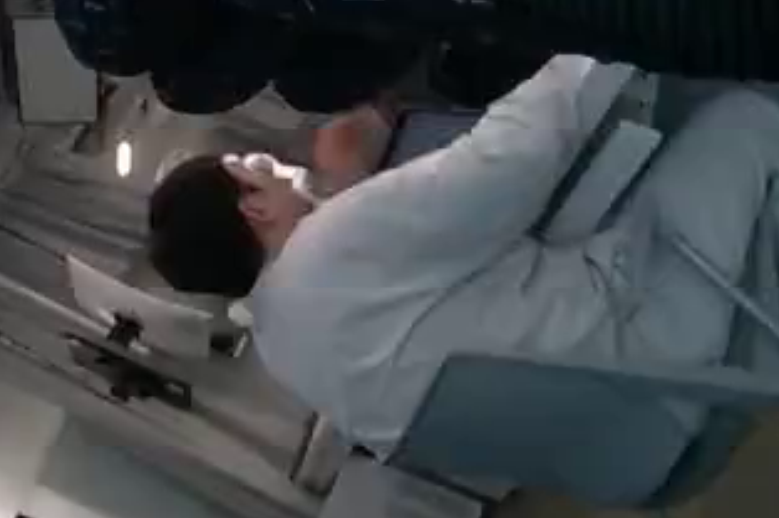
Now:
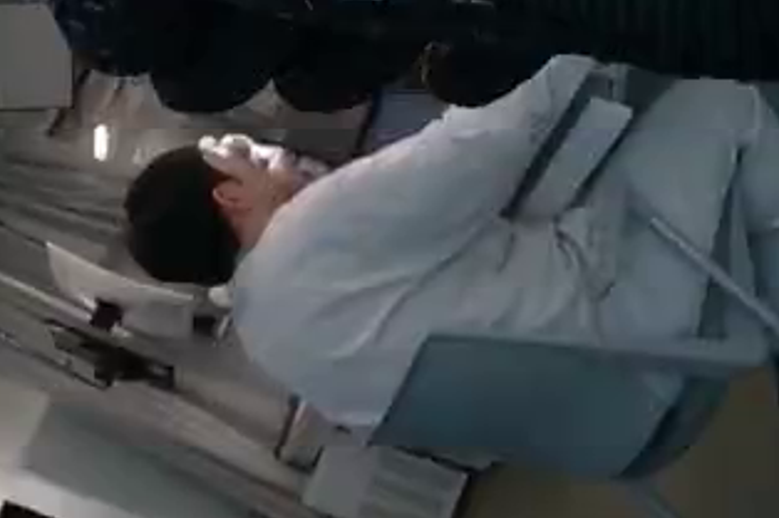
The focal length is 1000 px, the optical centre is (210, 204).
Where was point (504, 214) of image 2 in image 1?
[531, 233]
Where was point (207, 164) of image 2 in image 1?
[230, 176]
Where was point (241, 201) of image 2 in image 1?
[265, 214]
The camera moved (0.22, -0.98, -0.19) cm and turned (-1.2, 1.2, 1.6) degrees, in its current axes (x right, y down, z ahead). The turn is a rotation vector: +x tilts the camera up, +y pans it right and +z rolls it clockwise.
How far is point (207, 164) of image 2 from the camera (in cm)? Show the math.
In image 1: (230, 176)
Lens distortion: small
With the camera's turn undone = (230, 176) rotated by (1.2, -1.2, -1.6) degrees = (208, 155)
Shift in y = 155 - 164 = -9 px, too small to triangulate
Depth ≈ 127.5 cm
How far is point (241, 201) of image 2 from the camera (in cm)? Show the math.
In image 1: (265, 214)
Lens distortion: small
With the camera's turn undone = (265, 214) rotated by (1.2, -1.2, -1.6) degrees = (244, 192)
Shift in y = 192 - 201 = -9 px, too small to triangulate
Depth ≈ 121.9 cm
